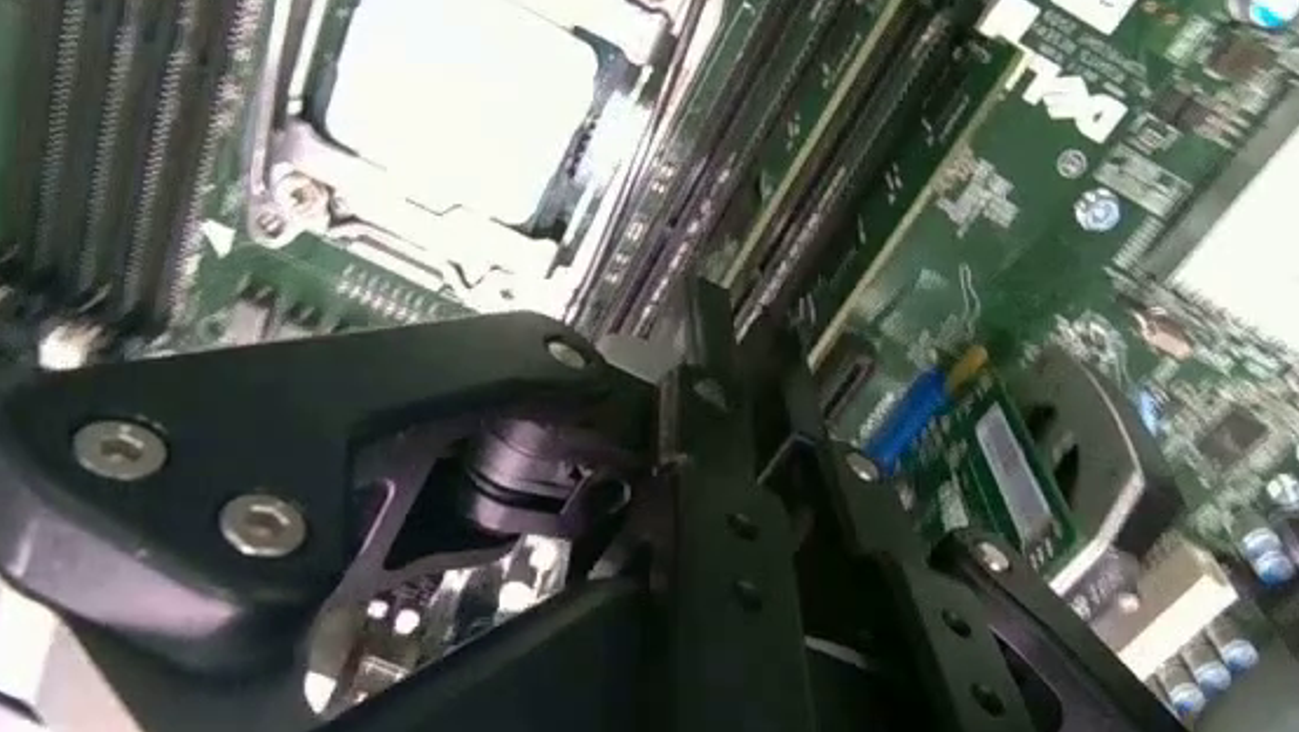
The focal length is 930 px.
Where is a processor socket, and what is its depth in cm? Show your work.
Position in the image: (493, 36)
Edges: (272, 35), (675, 113)
Apparent size = sqrt((675 - 272)^2 + (113 - 35)^2) = 410 px
Physical size ≈ 7.7 cm
Distance = focal length * physical size / apparent size = 930 * 7.7 / 410 = 17.5 cm
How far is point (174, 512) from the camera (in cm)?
6.7
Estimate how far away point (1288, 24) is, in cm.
16.3
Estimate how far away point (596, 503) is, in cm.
11.4
